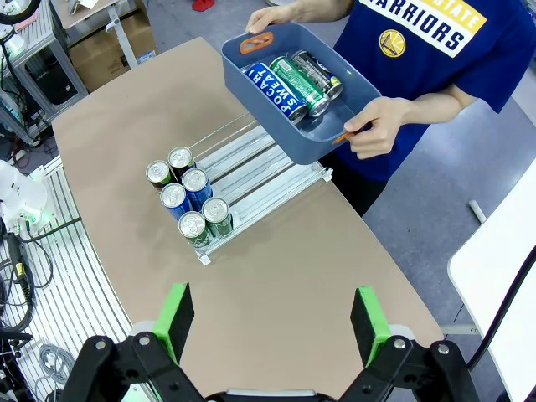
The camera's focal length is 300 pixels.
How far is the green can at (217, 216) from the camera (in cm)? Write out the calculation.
Real size ≈ 4.6 cm
Edges: (207, 222), (229, 211)
Size in the image = √((229 − 207)² + (222 − 211)²) = 25 px
Depth = focal length × real size / size in the image = 300 × 4.6 / 25 = 55.2 cm
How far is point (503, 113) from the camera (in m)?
2.041
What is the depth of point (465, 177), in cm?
179.2
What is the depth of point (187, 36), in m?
2.021
